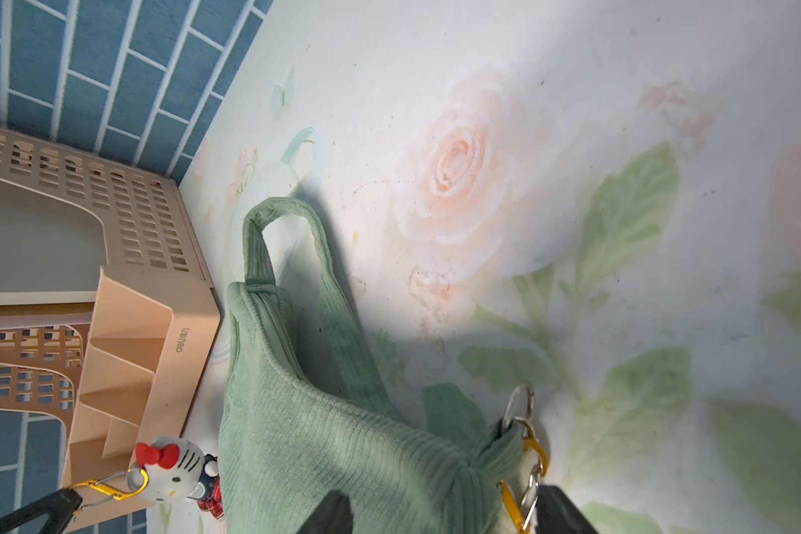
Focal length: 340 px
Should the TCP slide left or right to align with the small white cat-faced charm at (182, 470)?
My answer: left.

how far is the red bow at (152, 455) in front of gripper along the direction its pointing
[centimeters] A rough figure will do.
The red bow at (152, 455) is 13 centimeters ahead.

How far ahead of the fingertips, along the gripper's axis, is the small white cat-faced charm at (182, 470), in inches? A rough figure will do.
Something like 5 inches.

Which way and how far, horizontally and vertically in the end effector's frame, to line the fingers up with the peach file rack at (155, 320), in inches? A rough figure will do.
In the end effector's frame, pointing the fingers straight at the peach file rack at (155, 320) calls for a shift of 12 inches left and 4 inches down.

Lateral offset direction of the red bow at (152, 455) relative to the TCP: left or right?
Confirmed: left.

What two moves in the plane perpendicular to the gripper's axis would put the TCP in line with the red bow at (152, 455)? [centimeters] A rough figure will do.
Aligning the claw with the red bow at (152, 455) in the gripper frame takes 24 centimeters left and 14 centimeters down.

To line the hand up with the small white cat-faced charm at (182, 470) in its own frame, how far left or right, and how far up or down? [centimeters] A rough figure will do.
It's 22 centimeters left and 16 centimeters down in the gripper's frame.

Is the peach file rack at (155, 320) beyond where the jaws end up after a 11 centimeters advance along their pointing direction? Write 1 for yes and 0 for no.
1

